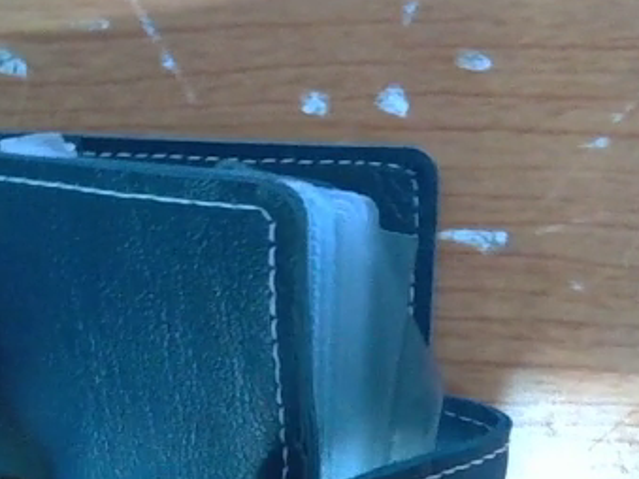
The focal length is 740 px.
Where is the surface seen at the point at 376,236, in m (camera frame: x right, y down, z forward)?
(0.008, 0.000, 0.107)

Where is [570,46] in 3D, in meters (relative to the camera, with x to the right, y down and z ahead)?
(0.037, -0.029, 0.107)

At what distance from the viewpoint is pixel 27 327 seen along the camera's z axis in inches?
4.28

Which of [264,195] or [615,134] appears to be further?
[615,134]

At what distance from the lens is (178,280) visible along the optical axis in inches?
3.70

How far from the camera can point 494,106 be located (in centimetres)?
11.1

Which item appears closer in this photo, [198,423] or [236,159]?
[198,423]

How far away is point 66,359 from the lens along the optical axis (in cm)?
10.7

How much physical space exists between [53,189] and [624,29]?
8.3cm

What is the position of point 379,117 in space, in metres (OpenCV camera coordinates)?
(0.010, -0.019, 0.116)

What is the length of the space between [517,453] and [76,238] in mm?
77

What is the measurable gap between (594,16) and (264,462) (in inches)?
3.08

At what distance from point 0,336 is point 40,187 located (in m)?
0.026

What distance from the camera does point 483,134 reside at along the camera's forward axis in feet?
0.369

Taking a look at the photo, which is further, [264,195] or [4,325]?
[4,325]

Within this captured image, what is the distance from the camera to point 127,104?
0.124m

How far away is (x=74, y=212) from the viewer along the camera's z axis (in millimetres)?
99

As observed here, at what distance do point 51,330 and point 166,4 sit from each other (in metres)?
0.053

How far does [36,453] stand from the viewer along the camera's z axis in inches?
4.52

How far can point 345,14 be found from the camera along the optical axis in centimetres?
11.4

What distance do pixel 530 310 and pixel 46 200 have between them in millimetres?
73
